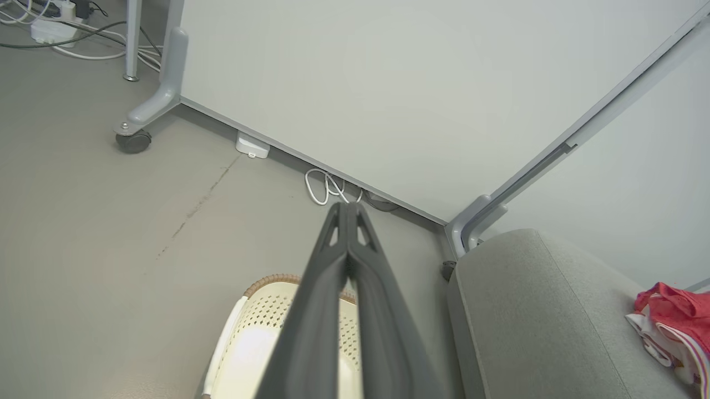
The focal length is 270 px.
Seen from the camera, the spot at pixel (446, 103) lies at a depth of 67.8 cm.
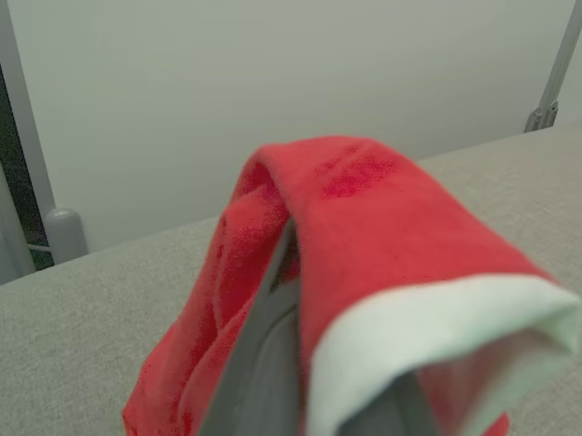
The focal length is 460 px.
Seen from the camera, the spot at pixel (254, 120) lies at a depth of 62.3 cm.
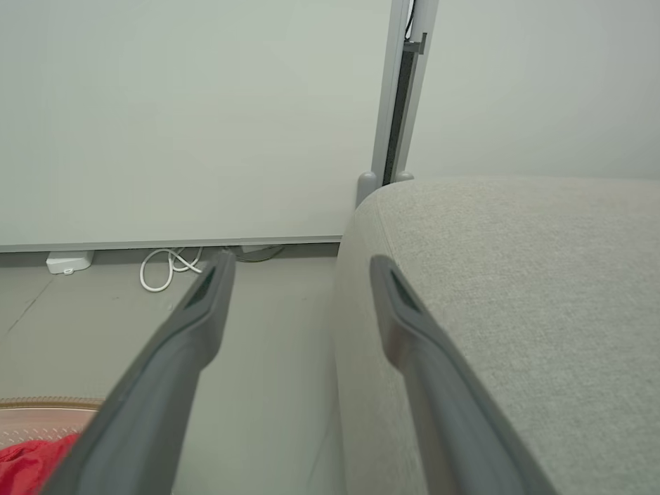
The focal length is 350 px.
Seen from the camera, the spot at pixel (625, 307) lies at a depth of 24.9 cm.
